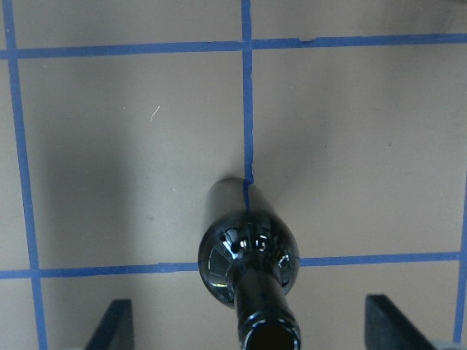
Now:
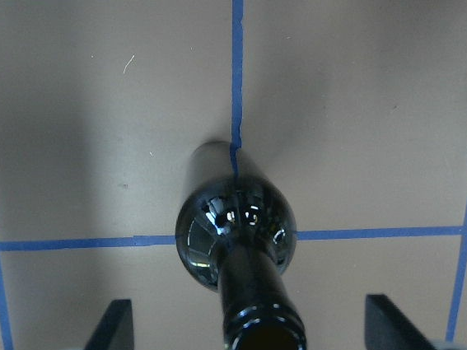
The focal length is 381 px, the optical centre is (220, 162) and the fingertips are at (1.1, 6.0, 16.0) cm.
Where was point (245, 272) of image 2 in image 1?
[255, 288]
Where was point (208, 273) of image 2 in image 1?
[226, 292]
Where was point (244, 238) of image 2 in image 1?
[254, 262]
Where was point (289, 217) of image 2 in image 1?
[292, 244]
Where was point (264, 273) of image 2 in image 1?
[270, 288]
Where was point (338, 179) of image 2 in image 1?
[342, 210]
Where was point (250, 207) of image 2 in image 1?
[260, 236]
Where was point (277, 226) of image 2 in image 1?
[282, 252]
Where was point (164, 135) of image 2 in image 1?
[185, 173]
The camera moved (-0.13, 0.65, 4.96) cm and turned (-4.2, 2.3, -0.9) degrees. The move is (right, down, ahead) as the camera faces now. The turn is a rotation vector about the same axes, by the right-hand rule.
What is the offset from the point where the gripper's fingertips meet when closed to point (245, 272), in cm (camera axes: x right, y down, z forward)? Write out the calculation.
Match in image 1: (255, 288)
Lens distortion: small
Without the rotation = (255, 288) rotated by (4.2, -2.3, 0.9) degrees = (237, 258)
Shift in y = 258 - 272 = -14 px
Pixels from centre = 258 - 162 = 96 px
Depth = (focal length * move down - pixels from centre * move ahead) / shift = (381 * 0.65 - 96 * 4.96) / (-14) = (247.65 - 476.16) / (-14) = -228.51 / (-14) = 16.3 cm
Right of the camera = (x - centre x) * depth / focal length = (245 - 220) * 16.3 / 381 = 1.1 cm
Down from the camera = (y - centre y) * depth / focal length = (272 - 162) * 16.3 / 381 = 4.7 cm
Offset = (right, down, depth) - fingertips = (1.1, 4.7, 16.3) - (1.1, 6.0, 16.0) = (0.0, -1.3, 0.3) cm
Between the fingers? maybe
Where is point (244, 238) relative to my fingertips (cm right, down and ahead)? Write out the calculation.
Match in image 1: (254, 262)
Lens distortion: small
Without the rotation = (254, 262) rotated by (4.2, -2.3, 0.9) degrees = (237, 233)
Shift in x = 237 - 244 = -7 px, too small to triangulate
Depth by eye: about 19.0 cm
Right of the camera = (x - centre x) * depth / focal length = (244 - 220) * 19.0 / 381 = 1.2 cm
Down from the camera = (y - centre y) * depth / focal length = (238 - 162) * 19.0 / 381 = 3.8 cm
Offset = (right, down, depth) - fingertips = (1.2, 3.8, 19.0) - (1.1, 6.0, 16.0) = (0.1, -2.2, 3.0) cm
Between the fingers? no
